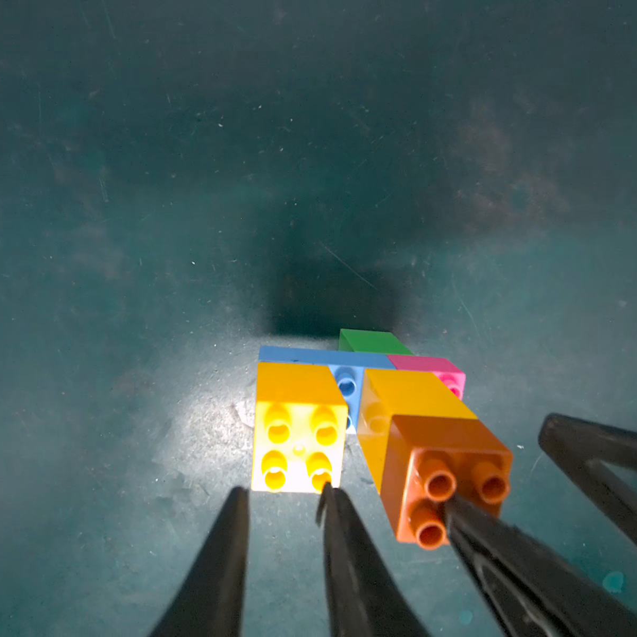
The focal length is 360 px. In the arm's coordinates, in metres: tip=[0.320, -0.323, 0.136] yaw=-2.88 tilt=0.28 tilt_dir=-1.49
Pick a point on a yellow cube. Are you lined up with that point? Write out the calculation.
Yellow cube: at (298, 441)
Where the gripper would land: (283, 451)
Offset right in the image ≈ 0.005 m
Offset up in the image ≈ 0.003 m
Image right, in the arm's axes = (cos(yaw), sin(yaw)) = (cos(-2.88), sin(-2.88)) = (-0.966, -0.259)
Image up, in the arm's axes = (-sin(yaw), cos(yaw)) = (0.259, -0.966)
Move = offset right × image right + offset up × image up = 0.005 × (-0.966, -0.259) + 0.003 × (0.259, -0.966) = (-0.004, -0.004) m
New position = tip + move = (0.320, -0.323) + (-0.004, -0.004) = (0.316, -0.327) m
Distance to move = √((-0.004)² + (-0.004)²) = 0.006 m
Lined up (within 0.02 m)? 0.006 < 0.02, so yes
